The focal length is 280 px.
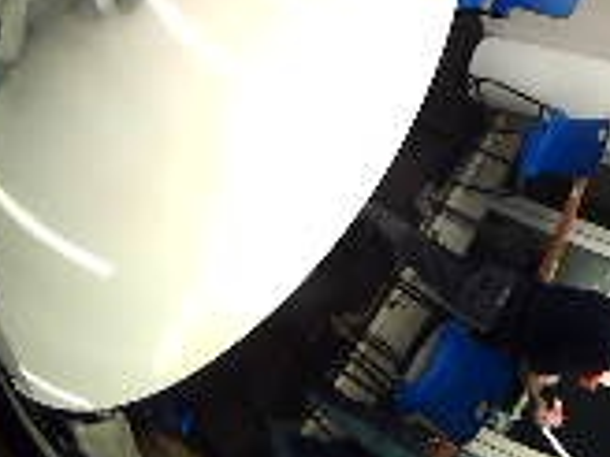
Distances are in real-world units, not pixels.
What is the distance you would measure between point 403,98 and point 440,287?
1.024m

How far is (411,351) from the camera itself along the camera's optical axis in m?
2.270

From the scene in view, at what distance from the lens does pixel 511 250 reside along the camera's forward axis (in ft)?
6.677

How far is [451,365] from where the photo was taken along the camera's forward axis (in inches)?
42.61

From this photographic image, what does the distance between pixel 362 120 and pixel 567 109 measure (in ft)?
5.673

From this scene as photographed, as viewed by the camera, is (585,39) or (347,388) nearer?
(585,39)

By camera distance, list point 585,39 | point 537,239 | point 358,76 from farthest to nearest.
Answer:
point 537,239 > point 585,39 > point 358,76

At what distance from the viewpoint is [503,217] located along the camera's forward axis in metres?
2.157

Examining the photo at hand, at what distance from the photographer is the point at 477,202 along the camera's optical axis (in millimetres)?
2310

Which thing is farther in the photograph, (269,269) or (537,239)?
(537,239)

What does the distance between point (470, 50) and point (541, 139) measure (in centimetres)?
109.6

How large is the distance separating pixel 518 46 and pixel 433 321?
232.6 cm

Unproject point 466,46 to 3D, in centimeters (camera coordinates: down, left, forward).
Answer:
(-131.9, -105.8, 150.9)

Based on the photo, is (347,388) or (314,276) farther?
(347,388)

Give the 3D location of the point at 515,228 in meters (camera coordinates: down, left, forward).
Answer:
(0.089, -1.840, 2.082)

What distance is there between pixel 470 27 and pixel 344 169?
6.590 ft

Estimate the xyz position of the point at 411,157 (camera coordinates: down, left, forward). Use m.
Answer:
(-0.458, -0.674, 1.737)

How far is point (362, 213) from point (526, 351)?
1.090m

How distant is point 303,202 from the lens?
0.374 metres

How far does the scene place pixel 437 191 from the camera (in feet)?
7.013

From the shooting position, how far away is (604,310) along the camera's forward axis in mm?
614

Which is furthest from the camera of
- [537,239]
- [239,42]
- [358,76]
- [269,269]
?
[537,239]

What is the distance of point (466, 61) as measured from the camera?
1.590 meters
